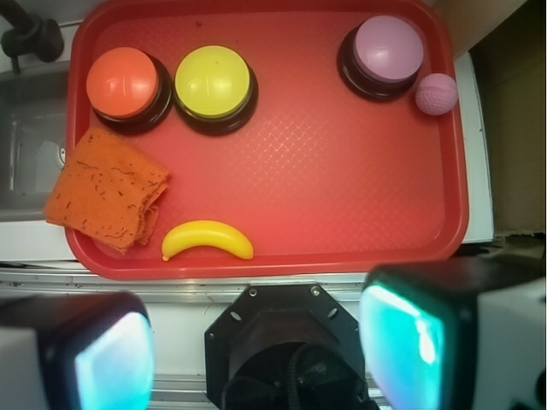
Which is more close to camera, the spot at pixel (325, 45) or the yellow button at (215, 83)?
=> yellow button at (215, 83)
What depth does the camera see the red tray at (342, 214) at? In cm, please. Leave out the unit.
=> 27.9
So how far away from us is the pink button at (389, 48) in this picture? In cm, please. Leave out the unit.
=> 25.7
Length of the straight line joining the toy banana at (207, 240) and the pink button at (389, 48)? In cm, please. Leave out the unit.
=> 24.9
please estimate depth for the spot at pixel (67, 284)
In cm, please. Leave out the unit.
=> 27.1
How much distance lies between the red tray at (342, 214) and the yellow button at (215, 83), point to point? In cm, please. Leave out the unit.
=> 17.1
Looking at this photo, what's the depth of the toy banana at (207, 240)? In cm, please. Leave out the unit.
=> 25.6
